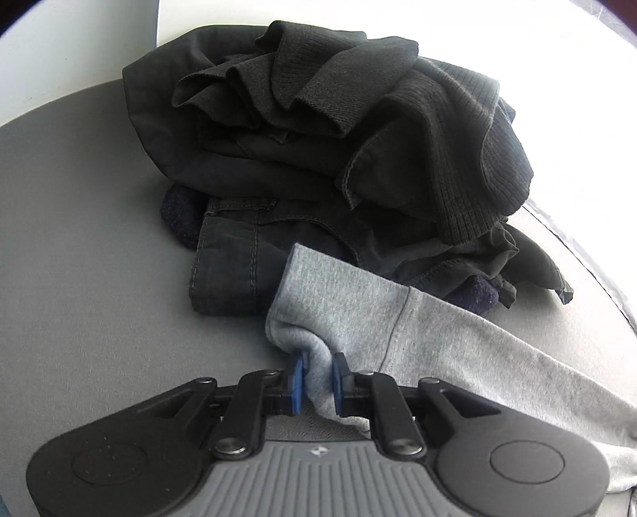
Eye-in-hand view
Q1. What depth does the camera see pixel [499, 110] at, in centimetres? Leave out the unit.
A1. 14.3

Q2. the depth at pixel [294, 301], in centimetres? Leave out the unit.
A2. 15.8

Q3. How much distance separates the camera from pixel [314, 88], in centimetres? Leave out the unit.
A3. 13.9

Q4. How far does the camera sit from pixel [181, 294], in centimetres? Leave out the unit.
A4. 18.9

Q5. Which one is farther, camera-wise: pixel [308, 87] or pixel [151, 314]?
A5. pixel [151, 314]

